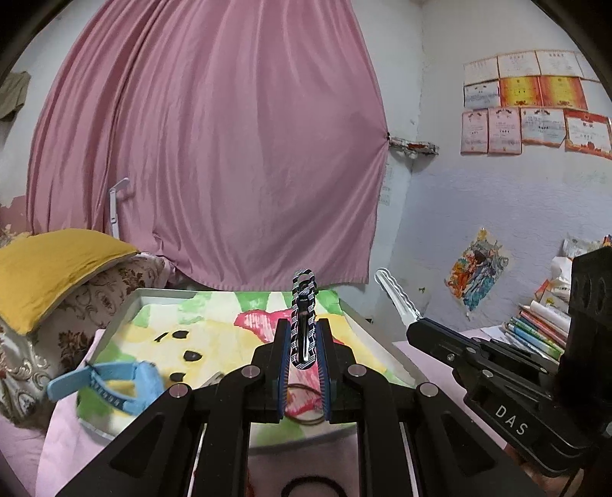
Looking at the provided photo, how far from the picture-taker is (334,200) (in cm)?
127.5

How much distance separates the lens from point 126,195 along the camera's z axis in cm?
100.2

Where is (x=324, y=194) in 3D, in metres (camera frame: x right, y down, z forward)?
(0.124, -0.393, 1.245)

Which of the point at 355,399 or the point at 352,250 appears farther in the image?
the point at 352,250

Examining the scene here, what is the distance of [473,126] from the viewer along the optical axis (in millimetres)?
840

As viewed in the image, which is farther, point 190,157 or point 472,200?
point 190,157

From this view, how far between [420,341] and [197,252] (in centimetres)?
128.0

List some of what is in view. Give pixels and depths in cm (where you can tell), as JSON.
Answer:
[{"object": "colourful painted tray", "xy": [152, 301], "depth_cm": 30.3}, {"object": "light blue watch strap", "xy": [111, 382]}, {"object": "black-and-white striped hair clip", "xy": [303, 325], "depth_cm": 12.3}]

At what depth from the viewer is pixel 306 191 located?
1211 mm

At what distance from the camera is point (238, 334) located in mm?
306

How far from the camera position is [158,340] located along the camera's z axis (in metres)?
0.247

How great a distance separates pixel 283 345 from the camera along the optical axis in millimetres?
94

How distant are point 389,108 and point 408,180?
0.507m

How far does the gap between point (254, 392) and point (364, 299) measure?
5.319 feet

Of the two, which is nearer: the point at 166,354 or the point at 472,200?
the point at 166,354

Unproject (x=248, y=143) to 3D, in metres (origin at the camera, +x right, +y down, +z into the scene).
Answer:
(-0.269, -0.621, 1.049)

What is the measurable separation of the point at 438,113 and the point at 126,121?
1867 millimetres

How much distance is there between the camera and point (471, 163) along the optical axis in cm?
90.2
